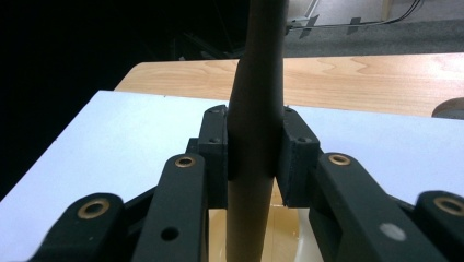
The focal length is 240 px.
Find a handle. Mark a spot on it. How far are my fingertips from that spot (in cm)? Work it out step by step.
Where the fingertips would meet: at (250, 149), depth ≈ 11.2 cm
Handle: at (257, 109), depth ≈ 8.4 cm
Forward = object depth - fingertip depth = 8.4 - 11.2 = -2.8 cm
Right of the fingertips ≈ 0.0 cm
Down from the fingertips ≈ -1.6 cm
Straight-line distance = sqrt(forward^2 + right^2 + down^2) = sqrt((-2.8)^2 + 0.0^2 + (-1.6)^2) = 3.2 cm
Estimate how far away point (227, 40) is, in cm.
137.0
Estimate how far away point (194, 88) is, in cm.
38.4
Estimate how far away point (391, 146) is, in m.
0.19
